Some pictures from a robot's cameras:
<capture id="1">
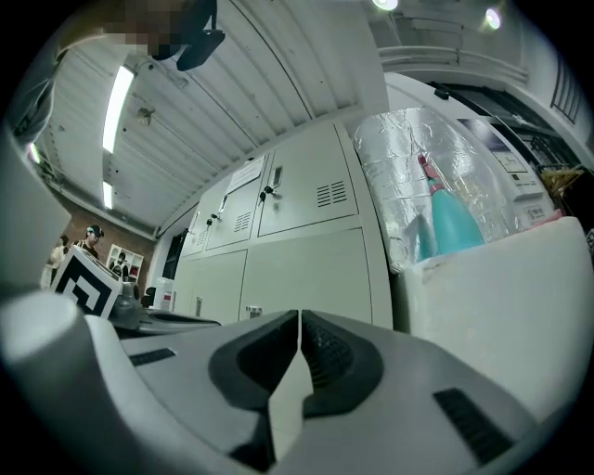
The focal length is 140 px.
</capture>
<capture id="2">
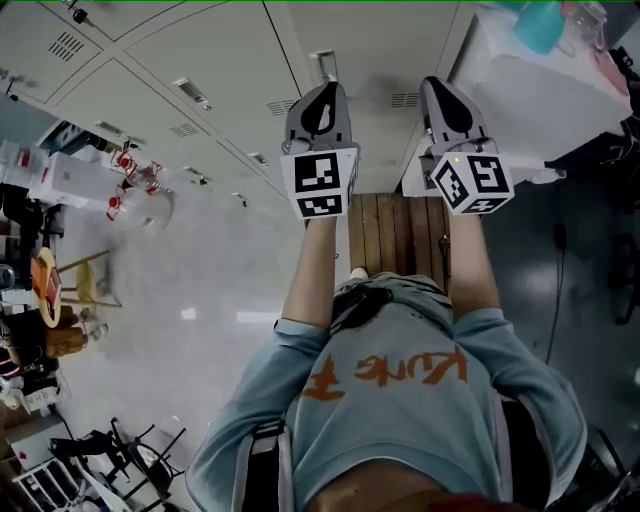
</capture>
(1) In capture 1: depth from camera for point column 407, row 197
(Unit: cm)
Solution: 29.3
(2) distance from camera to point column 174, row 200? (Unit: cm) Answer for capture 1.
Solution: 230.8
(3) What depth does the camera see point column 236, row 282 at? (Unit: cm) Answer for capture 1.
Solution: 34.5
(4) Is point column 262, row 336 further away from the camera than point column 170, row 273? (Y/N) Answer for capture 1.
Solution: N
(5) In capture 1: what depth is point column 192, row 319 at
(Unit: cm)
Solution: 14.0
